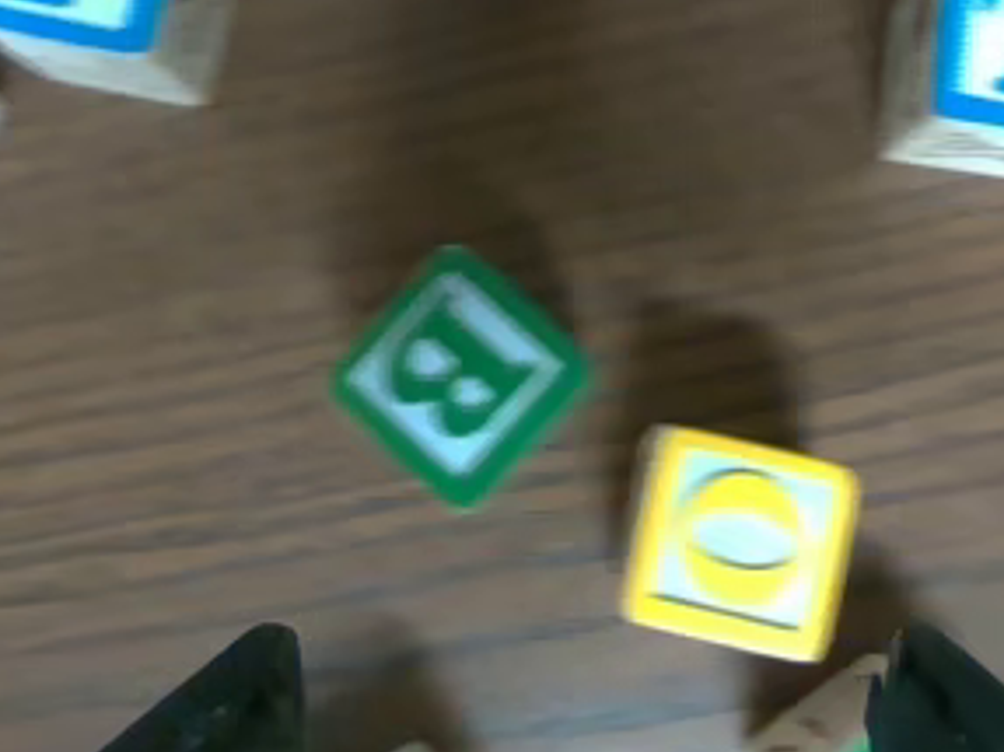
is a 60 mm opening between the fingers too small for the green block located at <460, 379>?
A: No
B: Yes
A
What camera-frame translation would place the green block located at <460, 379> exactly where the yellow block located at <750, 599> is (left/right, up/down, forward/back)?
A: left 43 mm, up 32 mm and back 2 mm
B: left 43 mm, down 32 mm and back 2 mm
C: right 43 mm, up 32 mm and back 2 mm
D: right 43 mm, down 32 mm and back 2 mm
D
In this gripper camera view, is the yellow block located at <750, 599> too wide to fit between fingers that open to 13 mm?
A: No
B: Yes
B
